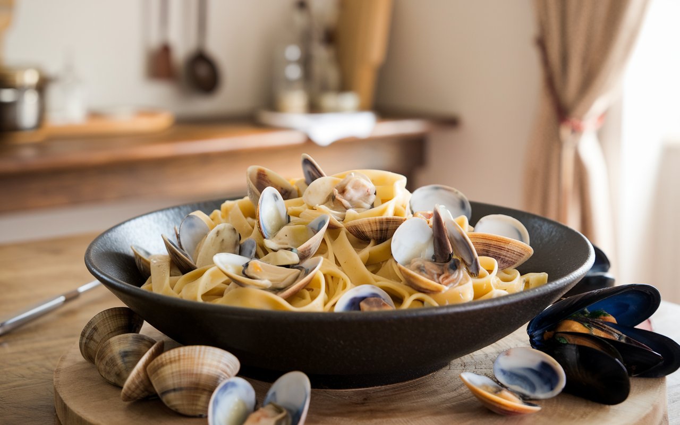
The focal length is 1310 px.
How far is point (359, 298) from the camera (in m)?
0.607
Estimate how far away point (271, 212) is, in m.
0.668
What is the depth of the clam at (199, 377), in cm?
58.5
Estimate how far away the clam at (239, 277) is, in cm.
61.4
